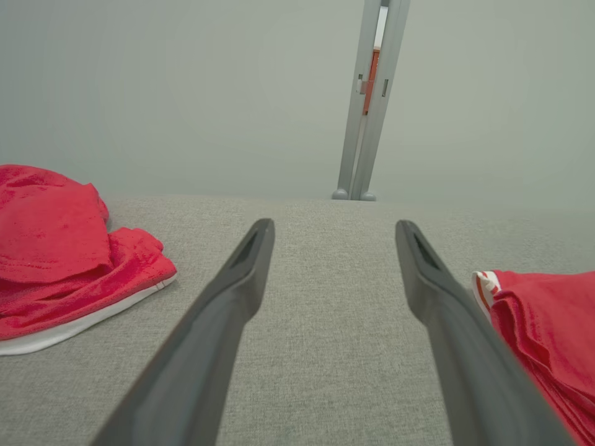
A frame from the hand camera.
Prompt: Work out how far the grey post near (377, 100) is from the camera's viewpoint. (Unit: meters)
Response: 0.62

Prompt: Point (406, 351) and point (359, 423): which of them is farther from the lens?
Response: point (406, 351)

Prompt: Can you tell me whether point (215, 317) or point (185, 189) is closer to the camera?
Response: point (215, 317)

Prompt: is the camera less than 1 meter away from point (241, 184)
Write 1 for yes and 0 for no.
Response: 1

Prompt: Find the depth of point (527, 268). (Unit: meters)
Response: 0.30

